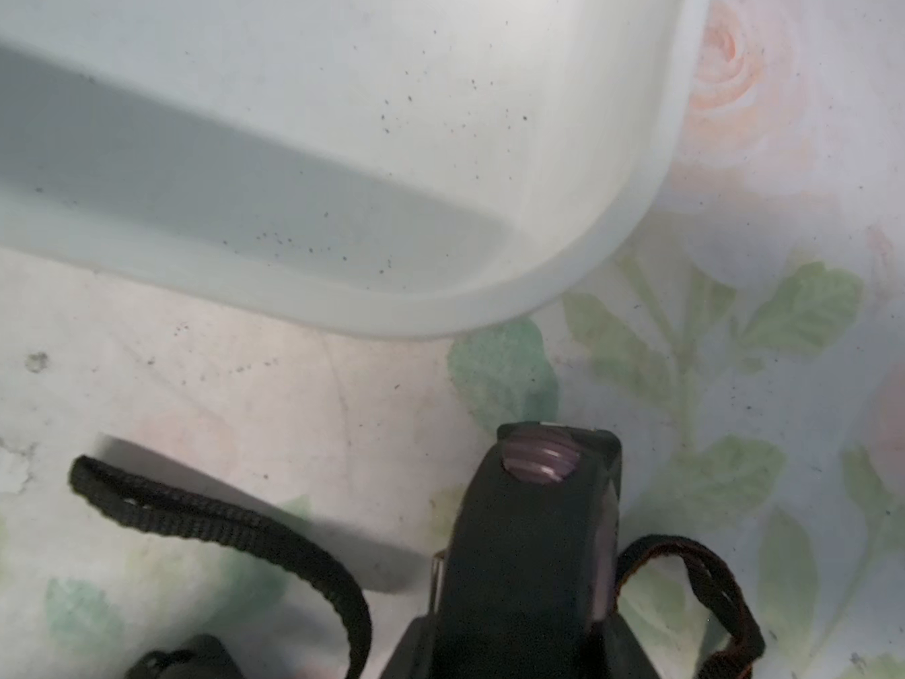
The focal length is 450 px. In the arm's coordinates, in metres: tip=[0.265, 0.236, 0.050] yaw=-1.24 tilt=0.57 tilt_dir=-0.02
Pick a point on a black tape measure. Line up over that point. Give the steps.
Black tape measure: pixel (528, 535)
Spot straight below the gripper: (508, 633)
Gap right in the image ≈ 0.000 m
Gap up in the image ≈ 0.022 m
Image right, in the arm's axes = (cos(yaw), sin(yaw)) = (cos(-1.24), sin(-1.24)) = (0.325, -0.946)
Image up, in the arm's axes = (-sin(yaw), cos(yaw)) = (0.946, 0.325)
Move = gap right × image right + gap up × image up = 0.000 × (0.325, -0.946) + 0.022 × (0.946, 0.325) = (0.021, 0.007) m
Goal = tip + move = (0.265, 0.236) + (0.021, 0.007) = (0.286, 0.243) m
Length of the move = √(0.021² + 0.007²) = 0.022 m
Lined up before moving (within 0.02 m)? 0.022 ≥ 0.02, so no
